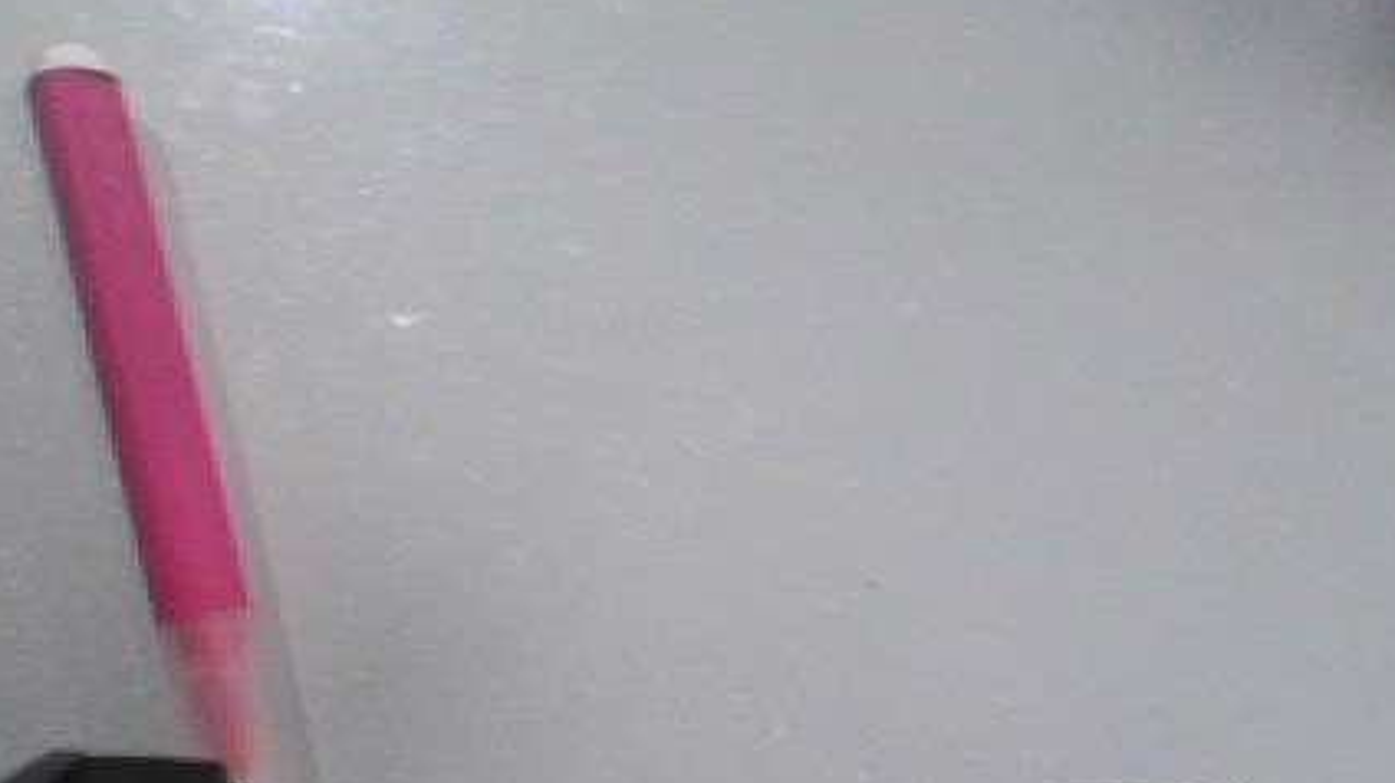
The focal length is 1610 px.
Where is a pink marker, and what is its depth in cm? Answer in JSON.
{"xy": [80, 113], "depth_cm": 26.7}
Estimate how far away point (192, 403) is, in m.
0.26
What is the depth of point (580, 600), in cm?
26.9
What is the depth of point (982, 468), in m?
0.27
